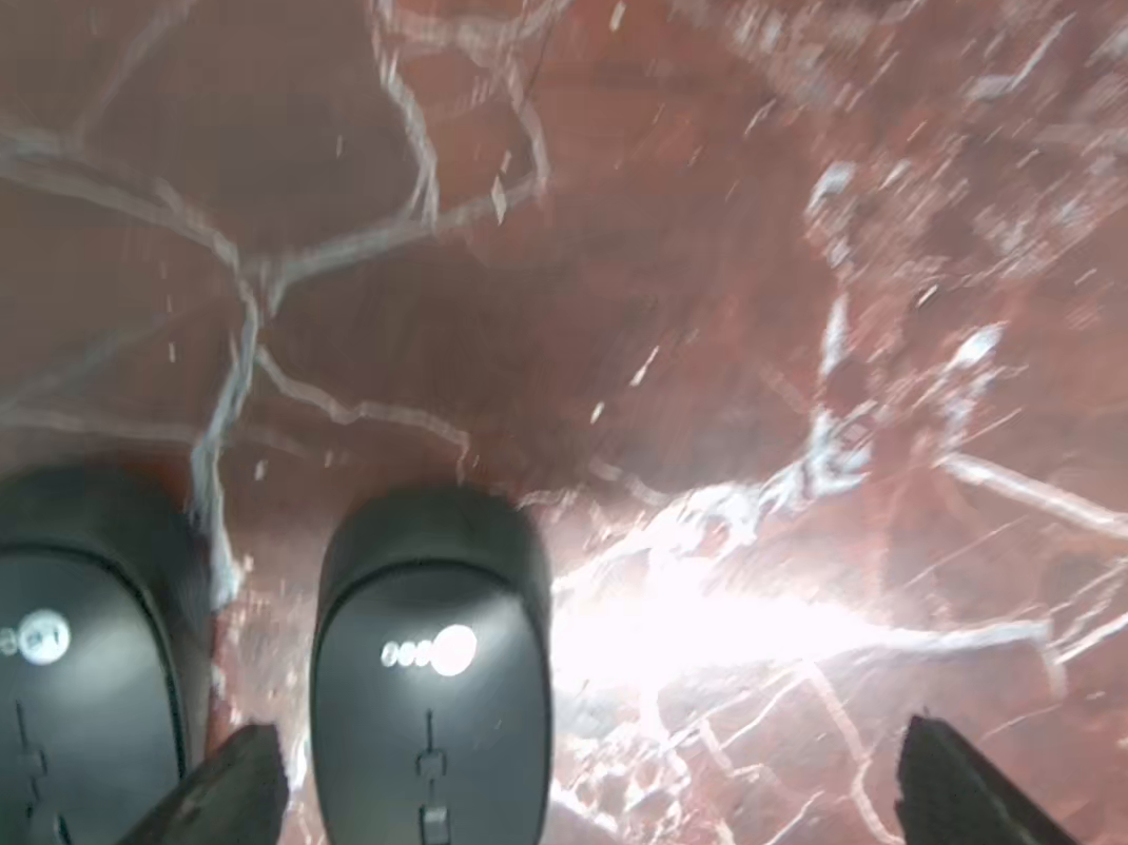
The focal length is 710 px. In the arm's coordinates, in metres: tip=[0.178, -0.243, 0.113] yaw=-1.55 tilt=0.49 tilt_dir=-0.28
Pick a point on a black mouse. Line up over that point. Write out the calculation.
Black mouse: pixel (432, 703)
Going straight down, the gripper lands at: (535, 561)
Gap right in the picture ~ -0.026 m
Gap up in the picture ~ -0.027 m
Picture right, in the arm's axes = (cos(yaw), sin(yaw)) = (cos(-1.55), sin(-1.55)) = (0.021, -1.000)
Picture up, in the arm's axes = (-sin(yaw), cos(yaw)) = (1.000, 0.021)
Move = gap right * picture right + gap up * picture up = -0.026 * (0.021, -1.000) + (-0.027) * (1.000, 0.021) = (-0.028, 0.025) m
Goal = tip + move = (0.178, -0.243) + (-0.028, 0.025) = (0.150, -0.218) m
Distance to move = sqrt((-0.028)**2 + 0.025**2) = 0.038 m
Lined up before moving (within 0.02 m)? 0.038 >= 0.02, so no
